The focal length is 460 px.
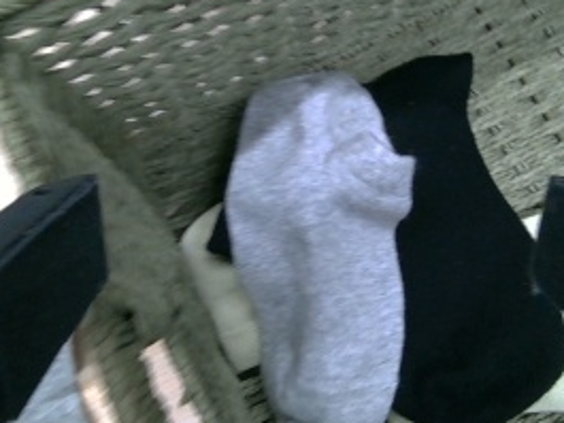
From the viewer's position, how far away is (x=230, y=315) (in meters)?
0.20

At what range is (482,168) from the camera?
0.20 metres

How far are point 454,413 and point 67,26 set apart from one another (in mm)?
182

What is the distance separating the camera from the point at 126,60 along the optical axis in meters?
0.15

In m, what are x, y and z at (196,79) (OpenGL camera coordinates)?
(-0.034, 0.053, -0.183)

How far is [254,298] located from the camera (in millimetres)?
184

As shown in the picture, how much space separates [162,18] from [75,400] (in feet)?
0.57

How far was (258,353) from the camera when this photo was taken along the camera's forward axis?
19.2 centimetres

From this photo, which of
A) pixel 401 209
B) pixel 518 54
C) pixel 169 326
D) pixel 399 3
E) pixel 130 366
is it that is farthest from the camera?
pixel 518 54

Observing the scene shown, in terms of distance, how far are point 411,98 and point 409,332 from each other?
0.10 m

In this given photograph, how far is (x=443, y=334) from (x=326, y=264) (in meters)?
0.06

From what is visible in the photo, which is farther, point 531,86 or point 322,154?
point 531,86

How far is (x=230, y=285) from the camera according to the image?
197mm

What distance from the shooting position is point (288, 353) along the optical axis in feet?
0.56

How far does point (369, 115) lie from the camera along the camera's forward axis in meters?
0.18

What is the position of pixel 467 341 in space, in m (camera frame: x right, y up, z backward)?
(0.071, -0.050, -0.177)

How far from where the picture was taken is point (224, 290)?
19.7 centimetres

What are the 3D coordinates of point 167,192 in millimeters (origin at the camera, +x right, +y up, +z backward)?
(-54, 9, -217)

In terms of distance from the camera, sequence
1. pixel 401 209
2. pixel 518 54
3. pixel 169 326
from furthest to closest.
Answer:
pixel 518 54 > pixel 401 209 > pixel 169 326

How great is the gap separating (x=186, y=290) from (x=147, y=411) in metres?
0.08

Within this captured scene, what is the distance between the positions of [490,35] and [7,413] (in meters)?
0.24

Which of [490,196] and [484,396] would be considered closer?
[484,396]

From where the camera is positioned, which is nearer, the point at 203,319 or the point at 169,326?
the point at 169,326
